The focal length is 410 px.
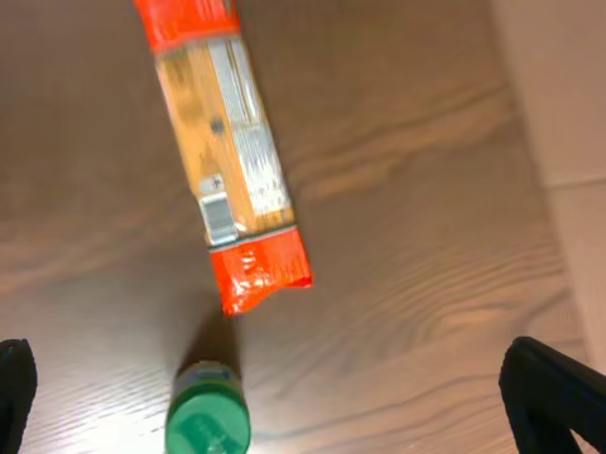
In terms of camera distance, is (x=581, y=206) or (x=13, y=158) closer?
(x=13, y=158)

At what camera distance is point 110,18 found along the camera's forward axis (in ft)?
1.213

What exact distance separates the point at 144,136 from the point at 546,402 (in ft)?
1.225

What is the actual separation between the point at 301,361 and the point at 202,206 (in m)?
0.182

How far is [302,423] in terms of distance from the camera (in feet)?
1.345

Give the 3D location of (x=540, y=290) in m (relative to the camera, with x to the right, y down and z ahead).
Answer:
(0.267, 0.072, 0.476)

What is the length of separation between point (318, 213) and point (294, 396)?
0.604 feet

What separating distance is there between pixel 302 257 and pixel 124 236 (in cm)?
16.7

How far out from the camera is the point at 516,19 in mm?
449

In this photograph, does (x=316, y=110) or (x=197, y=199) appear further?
(x=316, y=110)

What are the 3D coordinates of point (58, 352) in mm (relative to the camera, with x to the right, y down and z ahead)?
(-223, 115, 358)

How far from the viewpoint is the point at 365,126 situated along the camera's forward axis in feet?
1.402

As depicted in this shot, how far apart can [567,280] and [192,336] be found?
1.377 feet

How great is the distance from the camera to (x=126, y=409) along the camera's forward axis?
371 mm

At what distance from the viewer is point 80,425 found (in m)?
0.361

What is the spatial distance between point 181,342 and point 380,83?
0.329 meters

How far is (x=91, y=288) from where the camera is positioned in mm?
365

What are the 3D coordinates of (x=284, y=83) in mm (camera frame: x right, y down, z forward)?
(-19, -143, 408)

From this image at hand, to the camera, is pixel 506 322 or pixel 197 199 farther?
pixel 506 322

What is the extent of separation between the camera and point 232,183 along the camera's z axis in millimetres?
364

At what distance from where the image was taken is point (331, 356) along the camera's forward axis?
0.418 metres
